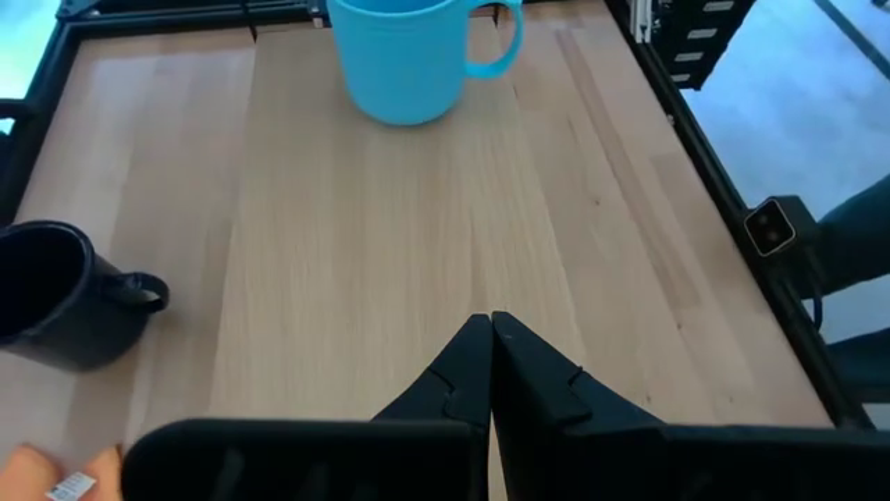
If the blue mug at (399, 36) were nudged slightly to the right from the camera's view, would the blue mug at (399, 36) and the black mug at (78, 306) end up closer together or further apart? Further apart
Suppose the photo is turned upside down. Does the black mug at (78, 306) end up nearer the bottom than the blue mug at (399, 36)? No
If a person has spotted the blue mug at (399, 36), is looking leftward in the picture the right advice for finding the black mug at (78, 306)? Yes
